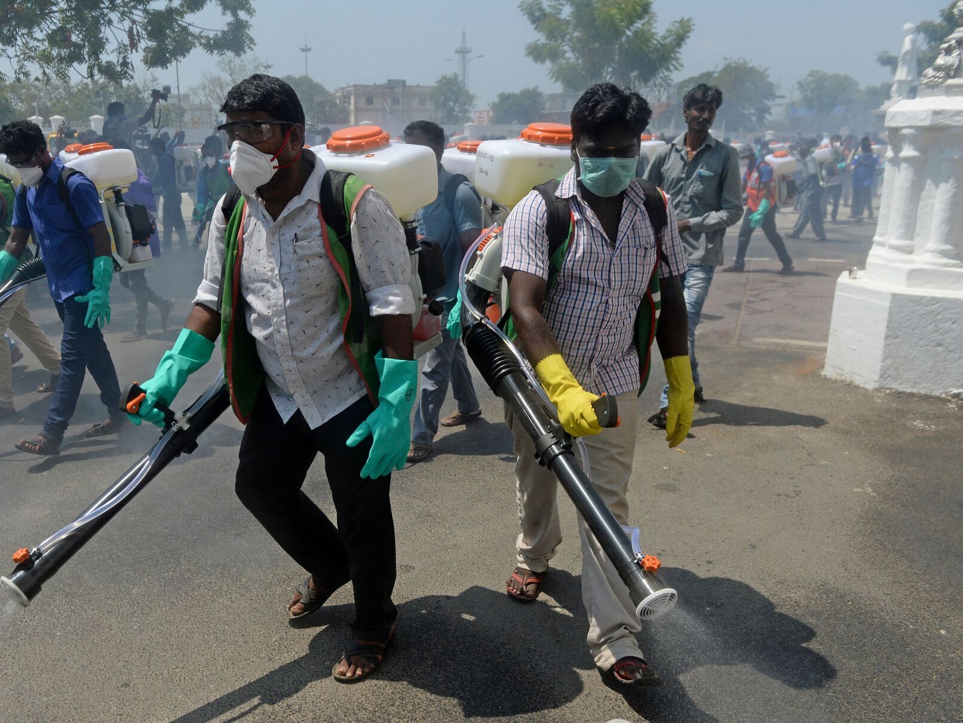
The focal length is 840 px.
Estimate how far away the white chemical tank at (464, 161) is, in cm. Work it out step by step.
Edge pixels: (481, 140), (472, 183)
Actual size ~ 26.4 cm
Size in the image = sqrt((481 - 472)**2 + (183 - 140)**2) = 44 px
Depth = focal length * actual size / size in the image = 840 * 26.4 / 44 = 504.0 cm
